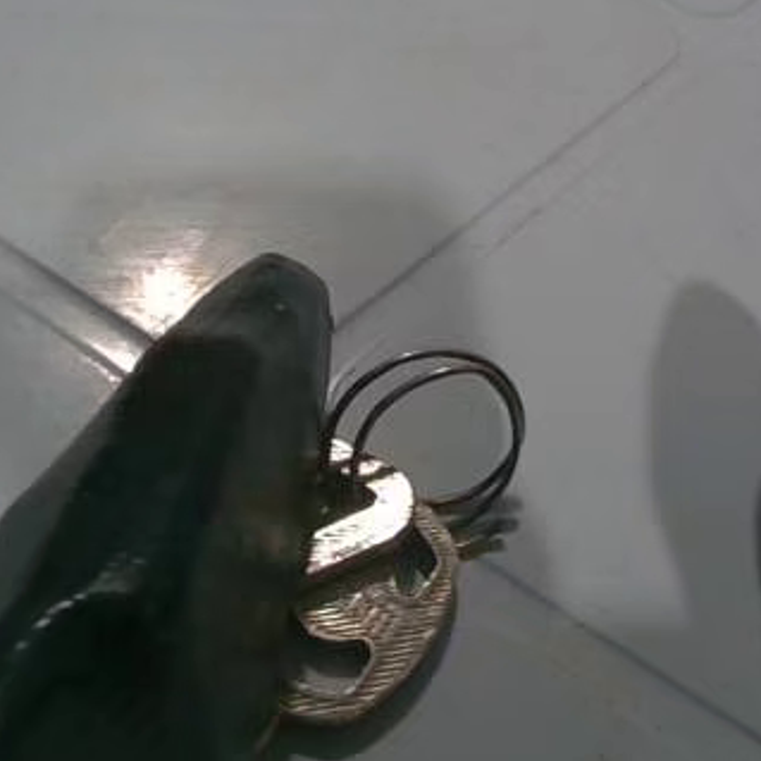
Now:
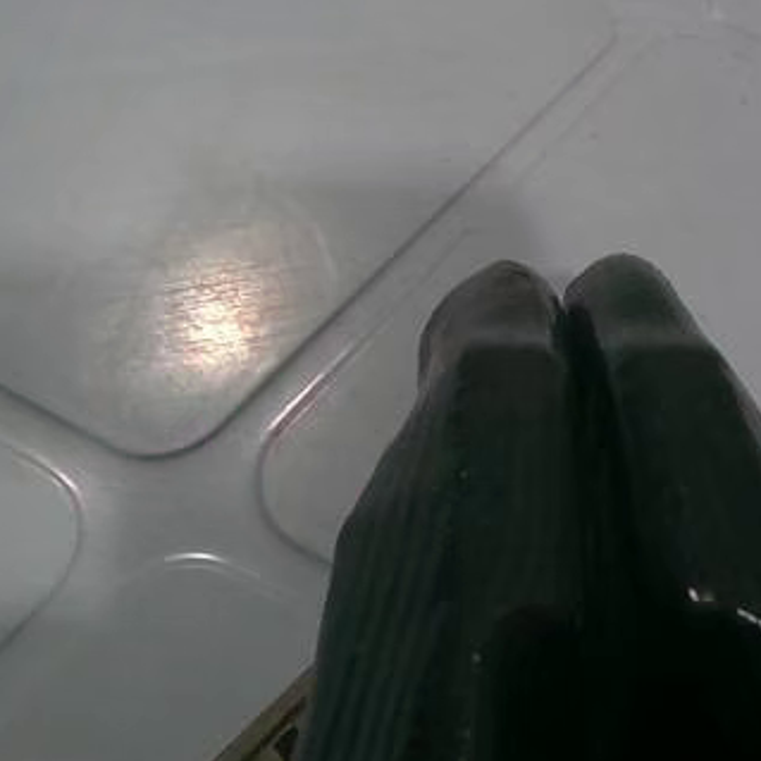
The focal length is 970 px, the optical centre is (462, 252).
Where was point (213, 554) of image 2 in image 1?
hidden
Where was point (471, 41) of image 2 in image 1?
[544, 38]
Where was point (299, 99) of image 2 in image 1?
[380, 66]
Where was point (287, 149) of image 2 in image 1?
[367, 111]
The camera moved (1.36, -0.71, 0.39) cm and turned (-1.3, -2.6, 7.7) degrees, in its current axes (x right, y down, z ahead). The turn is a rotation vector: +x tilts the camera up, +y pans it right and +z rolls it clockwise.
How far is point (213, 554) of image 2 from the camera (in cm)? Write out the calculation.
Match in image 1: hidden, so can't triangulate
Estimated depth ≈ 9.5 cm
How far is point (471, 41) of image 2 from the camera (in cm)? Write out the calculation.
Match in image 1: (544, 38)
Lens distortion: small
With the camera's turn undone = (544, 38) rotated by (1.3, 2.6, -7.7) degrees = (558, 2)
Parallax in x = 558 - 471 = 87 px
Pixels from centre = 558 - 462 = 96 px
Depth = (focal length × move right - pixels from centre × move ahead) / parallax = (970 × 1.36 - 96 × 0.39) / 87 = (1319.2 - 37.44) / 87 = 1281.76 / 87 = 14.7 cm
